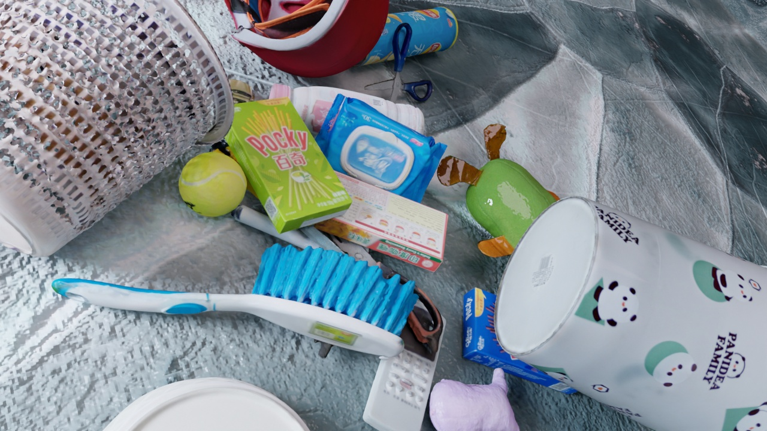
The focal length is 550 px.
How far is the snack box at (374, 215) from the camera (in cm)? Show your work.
Opposite edges: (318, 223), (437, 268)
Real size across the line of sight ≈ 14.7 cm
Apparent size = √((437 − 318)² + (268 − 223)²) = 127 px
Distance from the camera = focal length × real size ÷ apparent size = 550 × 14.7 ÷ 127 = 63.7 cm
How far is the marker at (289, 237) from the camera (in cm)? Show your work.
Opposite edges: (231, 214), (338, 247)
Real size across the line of sight ≈ 11.9 cm
Apparent size = √((338 − 231)² + (247 − 214)²) = 112 px
Distance from the camera = focal length × real size ÷ apparent size = 550 × 11.9 ÷ 112 = 58.4 cm
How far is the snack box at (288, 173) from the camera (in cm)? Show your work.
Opposite edges: (241, 103), (316, 223)
Real size across the line of sight ≈ 15.2 cm
Apparent size = √((316 − 241)² + (223 − 103)²) = 142 px
Distance from the camera = focal length × real size ÷ apparent size = 550 × 15.2 ÷ 142 = 58.9 cm
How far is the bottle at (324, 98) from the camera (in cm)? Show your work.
Opposite edges: (269, 98), (411, 104)
Real size across the line of sight ≈ 18.2 cm
Apparent size = √((411 − 269)² + (104 − 98)²) = 142 px
Distance from the camera = focal length × real size ÷ apparent size = 550 × 18.2 ÷ 142 = 70.5 cm
